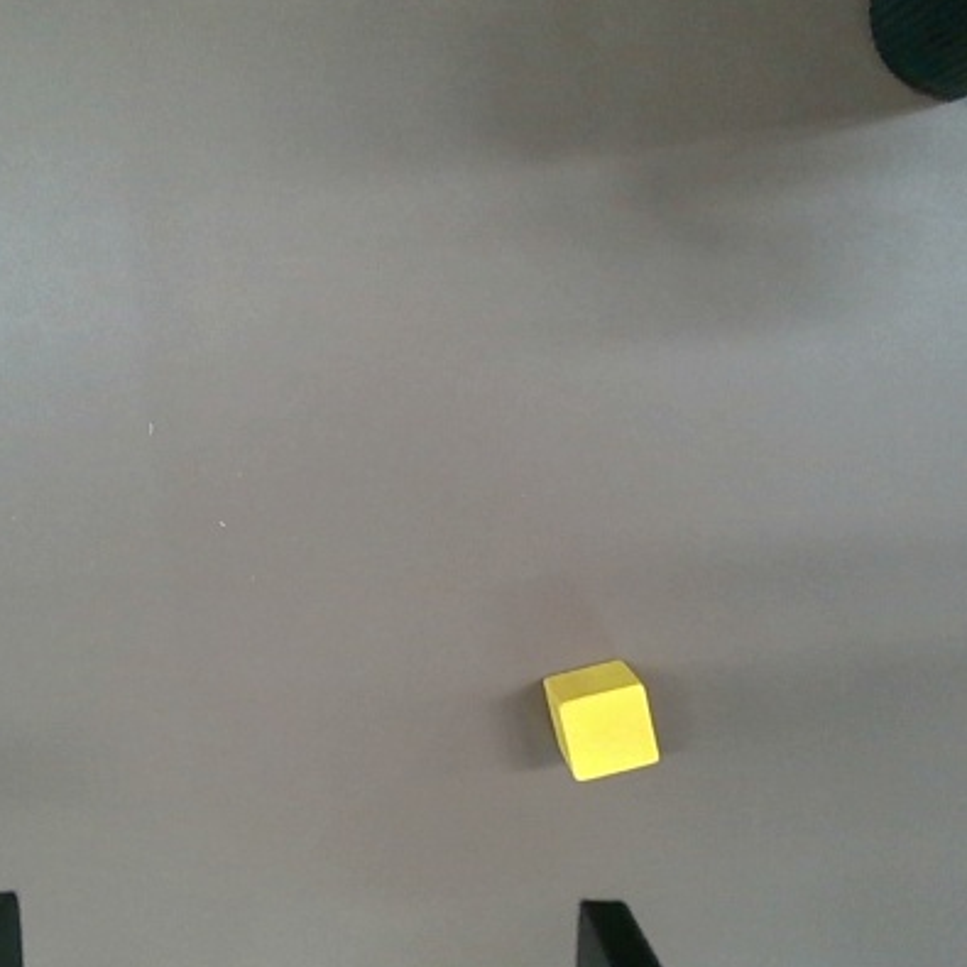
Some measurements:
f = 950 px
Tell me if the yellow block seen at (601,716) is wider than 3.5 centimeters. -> yes
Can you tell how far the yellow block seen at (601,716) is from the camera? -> 53.2 centimeters
